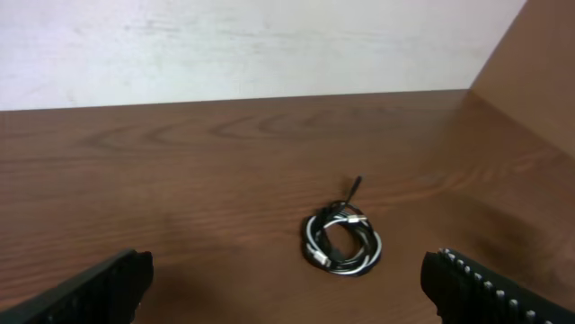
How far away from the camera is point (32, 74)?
0.450 m

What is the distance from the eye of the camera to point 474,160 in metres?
0.650

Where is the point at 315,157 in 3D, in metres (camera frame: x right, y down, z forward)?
(0.048, -0.008, 0.541)

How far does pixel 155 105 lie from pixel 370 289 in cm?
48.4

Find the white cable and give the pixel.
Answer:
[309, 236]

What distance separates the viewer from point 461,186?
56.8 cm

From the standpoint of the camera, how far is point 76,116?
48.8 centimetres

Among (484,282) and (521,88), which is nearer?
(484,282)

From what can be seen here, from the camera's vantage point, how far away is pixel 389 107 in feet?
2.466

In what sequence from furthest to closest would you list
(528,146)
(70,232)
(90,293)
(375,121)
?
1. (528,146)
2. (375,121)
3. (70,232)
4. (90,293)

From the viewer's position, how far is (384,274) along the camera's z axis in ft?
1.288

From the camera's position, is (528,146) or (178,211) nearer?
(178,211)

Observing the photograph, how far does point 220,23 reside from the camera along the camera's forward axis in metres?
0.514

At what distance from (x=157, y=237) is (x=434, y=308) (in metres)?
0.362

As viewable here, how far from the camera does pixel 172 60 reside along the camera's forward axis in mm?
523

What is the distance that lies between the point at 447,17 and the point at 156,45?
683 mm

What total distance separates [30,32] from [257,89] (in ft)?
1.230

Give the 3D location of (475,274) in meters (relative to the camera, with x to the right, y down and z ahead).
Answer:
(0.048, 0.029, 0.075)

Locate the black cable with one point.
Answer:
[368, 238]
